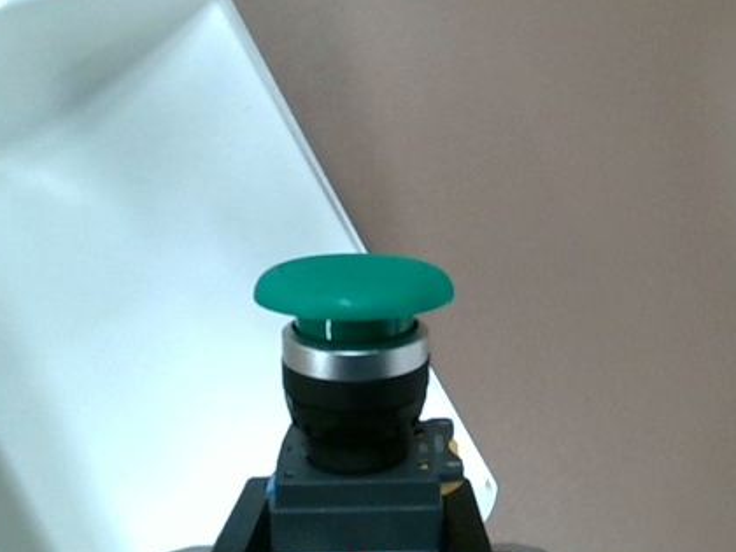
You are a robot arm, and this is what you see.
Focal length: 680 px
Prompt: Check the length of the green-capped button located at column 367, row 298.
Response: 38 mm

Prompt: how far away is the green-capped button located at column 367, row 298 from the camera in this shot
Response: 125 mm

